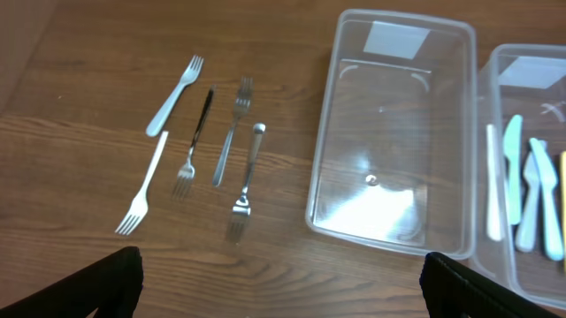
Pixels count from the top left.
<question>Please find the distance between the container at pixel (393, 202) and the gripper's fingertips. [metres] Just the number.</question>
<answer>0.361</answer>
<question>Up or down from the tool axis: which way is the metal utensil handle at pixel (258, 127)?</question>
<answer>down</answer>
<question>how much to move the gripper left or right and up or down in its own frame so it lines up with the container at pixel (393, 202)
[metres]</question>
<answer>right by 0.160, then down by 0.167</answer>
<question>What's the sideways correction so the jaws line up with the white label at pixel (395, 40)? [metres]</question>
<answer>right by 0.169</answer>
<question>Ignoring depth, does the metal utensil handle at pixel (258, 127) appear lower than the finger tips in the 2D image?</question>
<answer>No</answer>
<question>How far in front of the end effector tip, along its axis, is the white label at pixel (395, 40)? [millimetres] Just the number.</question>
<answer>399</answer>
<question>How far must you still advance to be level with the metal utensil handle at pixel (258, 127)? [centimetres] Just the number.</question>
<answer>36.4</answer>
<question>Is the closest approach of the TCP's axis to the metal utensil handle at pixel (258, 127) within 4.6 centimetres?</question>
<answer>No</answer>
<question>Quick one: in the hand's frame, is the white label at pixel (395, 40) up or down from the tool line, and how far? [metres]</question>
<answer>up by 0.045</answer>
